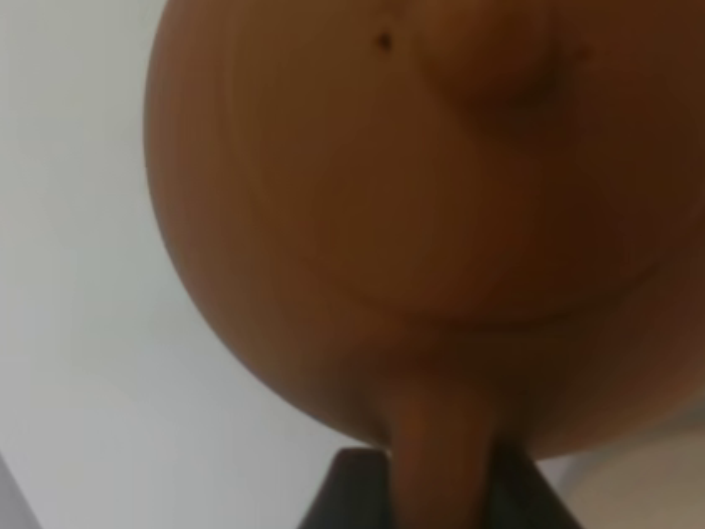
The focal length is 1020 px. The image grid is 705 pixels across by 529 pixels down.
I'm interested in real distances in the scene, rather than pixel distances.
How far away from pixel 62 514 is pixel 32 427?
1.08 inches

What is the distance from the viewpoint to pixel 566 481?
22.0 cm

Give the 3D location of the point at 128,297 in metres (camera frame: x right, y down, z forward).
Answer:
(-0.057, 0.008, 0.264)

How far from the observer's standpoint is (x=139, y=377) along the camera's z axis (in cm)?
27.1

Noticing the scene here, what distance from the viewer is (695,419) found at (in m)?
0.208

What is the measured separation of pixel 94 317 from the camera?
0.272 meters

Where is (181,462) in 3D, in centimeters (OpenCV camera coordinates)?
(-4.5, 5.2, 27.4)

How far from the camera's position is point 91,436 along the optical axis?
28.7 cm

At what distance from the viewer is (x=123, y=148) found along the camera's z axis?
0.816 feet

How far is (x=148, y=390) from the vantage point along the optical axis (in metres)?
0.272

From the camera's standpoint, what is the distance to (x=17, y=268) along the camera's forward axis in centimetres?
27.8

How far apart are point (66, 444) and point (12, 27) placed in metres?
0.115

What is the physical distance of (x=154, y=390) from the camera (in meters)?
0.270

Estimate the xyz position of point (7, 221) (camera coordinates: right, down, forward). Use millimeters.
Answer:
(-90, -11, 273)
